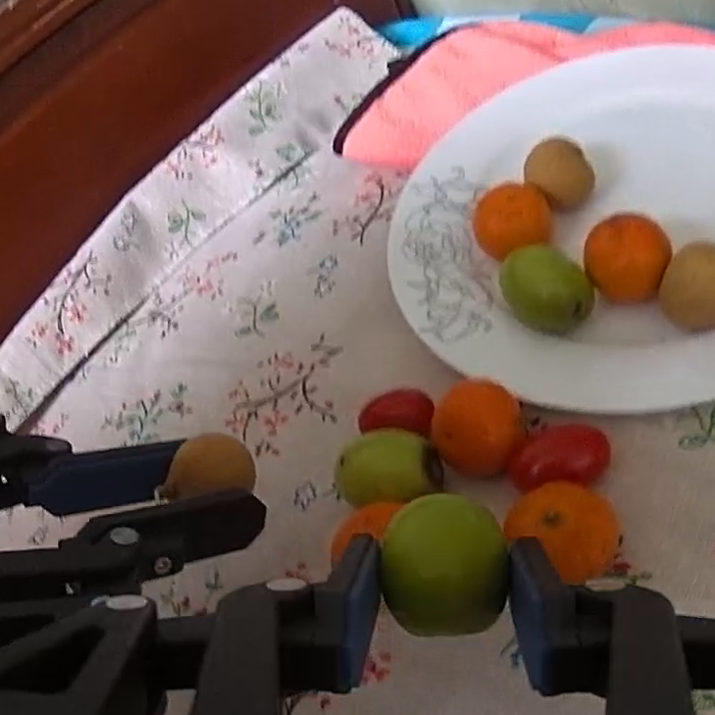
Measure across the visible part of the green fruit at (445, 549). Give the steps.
Actual size ≈ 2.7 cm
Edges: (445, 493), (445, 635)
Size in the image = 635 - 493 = 142 px
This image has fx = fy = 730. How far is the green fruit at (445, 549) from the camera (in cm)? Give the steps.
Distance = focal length * actual size / size in the image = 730 * 2.7 / 142 = 13.9 cm
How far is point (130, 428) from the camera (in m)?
0.313
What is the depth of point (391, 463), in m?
0.223
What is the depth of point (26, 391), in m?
0.347
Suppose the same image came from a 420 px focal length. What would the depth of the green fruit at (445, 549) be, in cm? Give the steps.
Distance = focal length * actual size / size in the image = 420 * 2.7 / 142 = 8.0 cm
